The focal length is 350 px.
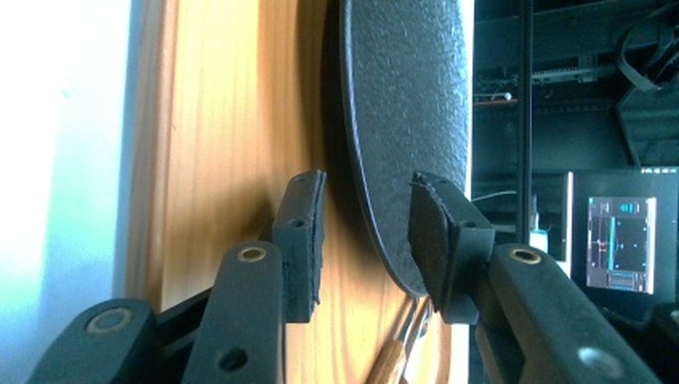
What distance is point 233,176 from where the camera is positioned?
93mm

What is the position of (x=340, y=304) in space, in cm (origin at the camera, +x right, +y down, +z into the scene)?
(0.1, 4.6, 14.3)

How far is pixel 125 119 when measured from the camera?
0.236 ft

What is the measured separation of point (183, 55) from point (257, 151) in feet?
0.102

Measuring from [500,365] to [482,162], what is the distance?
70.38 inches

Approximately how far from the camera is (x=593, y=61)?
1632 mm

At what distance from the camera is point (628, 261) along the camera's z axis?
1388mm

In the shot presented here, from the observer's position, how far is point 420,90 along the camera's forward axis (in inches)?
8.14

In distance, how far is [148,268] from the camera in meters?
0.074

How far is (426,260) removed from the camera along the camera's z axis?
92 millimetres

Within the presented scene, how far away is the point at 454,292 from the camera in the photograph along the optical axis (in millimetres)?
80

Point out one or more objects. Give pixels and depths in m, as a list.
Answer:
- lit screen (622, 244): 1.391 m

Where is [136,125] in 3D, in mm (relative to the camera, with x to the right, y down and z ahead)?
(-43, -14, 74)

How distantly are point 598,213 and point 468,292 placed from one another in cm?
170.1

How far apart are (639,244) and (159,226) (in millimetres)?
1802

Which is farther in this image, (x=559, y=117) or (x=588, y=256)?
(x=559, y=117)

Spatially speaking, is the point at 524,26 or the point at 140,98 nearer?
the point at 140,98

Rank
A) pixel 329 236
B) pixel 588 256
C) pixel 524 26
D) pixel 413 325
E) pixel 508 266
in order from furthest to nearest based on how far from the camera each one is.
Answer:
pixel 588 256
pixel 524 26
pixel 413 325
pixel 329 236
pixel 508 266
